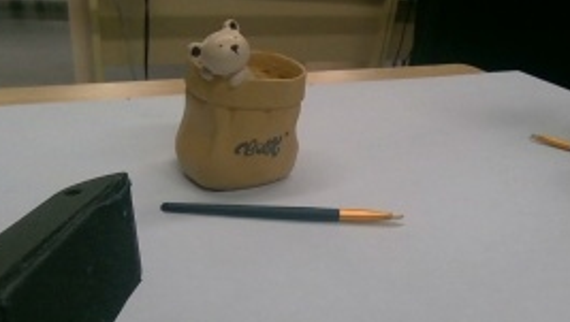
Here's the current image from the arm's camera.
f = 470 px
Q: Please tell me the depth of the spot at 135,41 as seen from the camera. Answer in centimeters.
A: 159.9
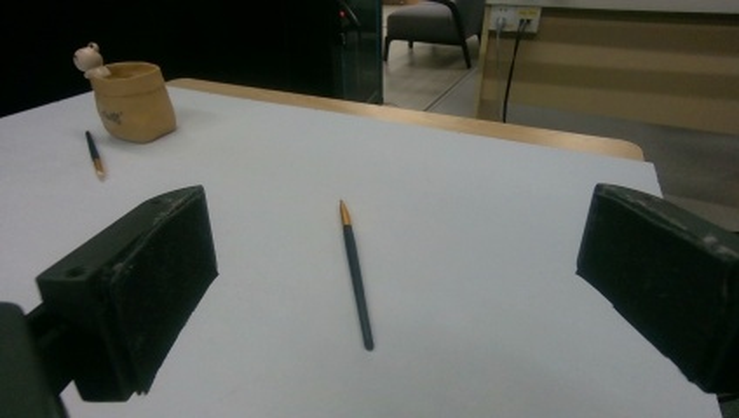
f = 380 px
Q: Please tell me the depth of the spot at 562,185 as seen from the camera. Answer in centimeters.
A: 34.3
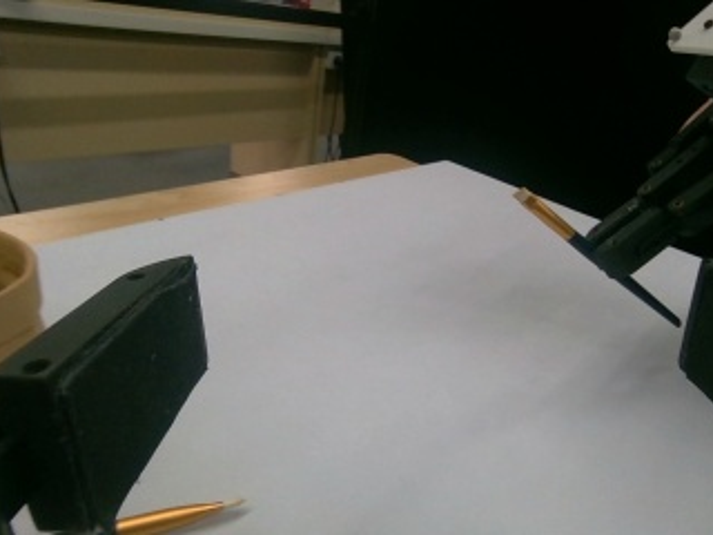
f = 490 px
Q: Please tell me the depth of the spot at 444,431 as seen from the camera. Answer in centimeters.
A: 23.9
